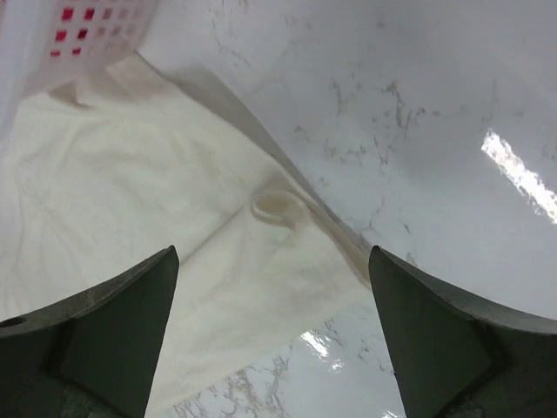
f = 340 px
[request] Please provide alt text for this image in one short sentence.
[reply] A robotic gripper is positioned above a cream cloth on a marbled surface.
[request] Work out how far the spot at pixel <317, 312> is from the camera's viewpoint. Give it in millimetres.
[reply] 237
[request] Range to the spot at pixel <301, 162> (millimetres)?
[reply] 206
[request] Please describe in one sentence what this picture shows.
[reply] A pale cream cloth lies on a white, marble-patterned surface between two dark gripper fingers, with part of a light-coloured perforated object visible at the upper left.
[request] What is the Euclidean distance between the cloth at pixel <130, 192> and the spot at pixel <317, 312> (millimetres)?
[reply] 171
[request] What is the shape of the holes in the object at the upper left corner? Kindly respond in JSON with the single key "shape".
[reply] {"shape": "square"}
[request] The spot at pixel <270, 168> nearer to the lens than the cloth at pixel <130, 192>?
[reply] yes
